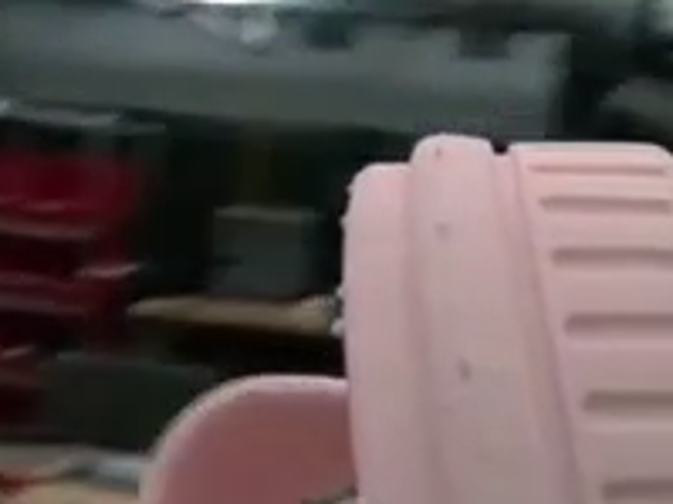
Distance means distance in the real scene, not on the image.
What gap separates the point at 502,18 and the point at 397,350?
4559 millimetres

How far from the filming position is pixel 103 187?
4612 millimetres

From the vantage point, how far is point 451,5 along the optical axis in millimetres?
4517

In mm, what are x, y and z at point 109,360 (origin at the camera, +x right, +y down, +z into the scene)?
(-572, 282, 2891)

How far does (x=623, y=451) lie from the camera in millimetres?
65

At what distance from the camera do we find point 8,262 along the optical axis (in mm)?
4544

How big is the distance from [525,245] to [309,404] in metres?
0.088

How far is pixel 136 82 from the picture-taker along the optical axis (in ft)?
15.526

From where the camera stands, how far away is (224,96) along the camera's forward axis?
468.3 centimetres

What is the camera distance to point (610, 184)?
0.260 feet

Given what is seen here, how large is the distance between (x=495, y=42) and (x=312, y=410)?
454.1 centimetres

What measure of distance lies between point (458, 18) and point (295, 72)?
0.707m

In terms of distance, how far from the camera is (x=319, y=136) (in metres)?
4.619

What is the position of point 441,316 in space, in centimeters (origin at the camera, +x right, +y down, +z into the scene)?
(0.7, 0.4, 7.2)

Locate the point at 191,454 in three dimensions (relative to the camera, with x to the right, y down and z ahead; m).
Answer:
(-0.021, 0.030, 0.162)

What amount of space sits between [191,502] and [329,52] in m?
4.573

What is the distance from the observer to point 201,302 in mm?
4504

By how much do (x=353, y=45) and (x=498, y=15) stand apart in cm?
61.7
